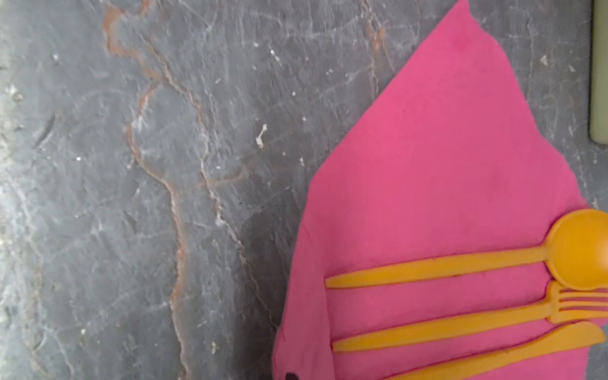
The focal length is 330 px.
Work out how far the thin magenta-pink paper napkin at 429,171 is from the camera's viewpoint.
15.5 centimetres

More than 34 centimetres between the camera and the point at 400,275?
nope

the point at 128,215 vs the point at 285,11, which is further away
the point at 285,11

At what distance from the camera does the point at 170,200 appear?
10.9 centimetres

